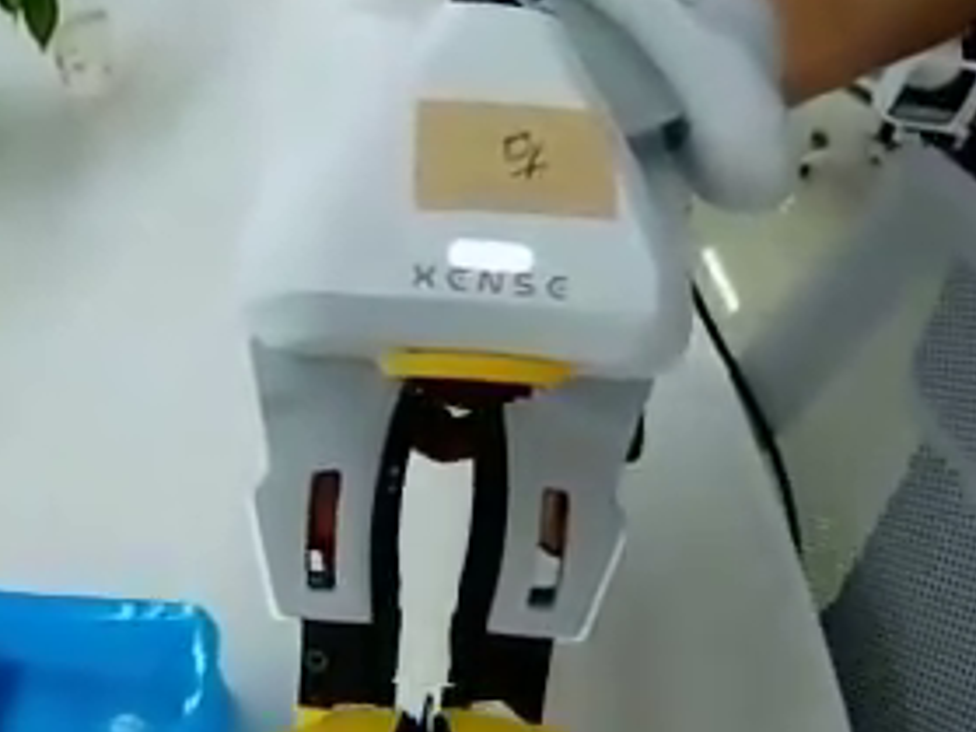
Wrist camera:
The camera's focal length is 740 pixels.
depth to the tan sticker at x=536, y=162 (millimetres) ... 89
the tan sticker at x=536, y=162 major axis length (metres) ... 0.025
